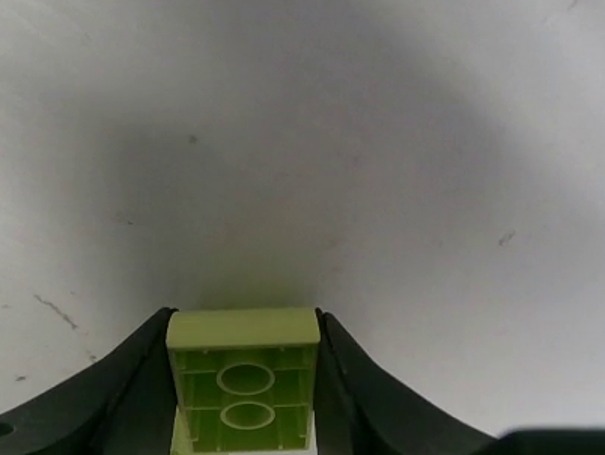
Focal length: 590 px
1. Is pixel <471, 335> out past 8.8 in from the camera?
no
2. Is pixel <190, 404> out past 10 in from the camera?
no
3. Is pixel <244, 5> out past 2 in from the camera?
yes
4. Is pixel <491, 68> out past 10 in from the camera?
no
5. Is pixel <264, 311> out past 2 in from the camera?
yes
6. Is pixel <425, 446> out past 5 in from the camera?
no
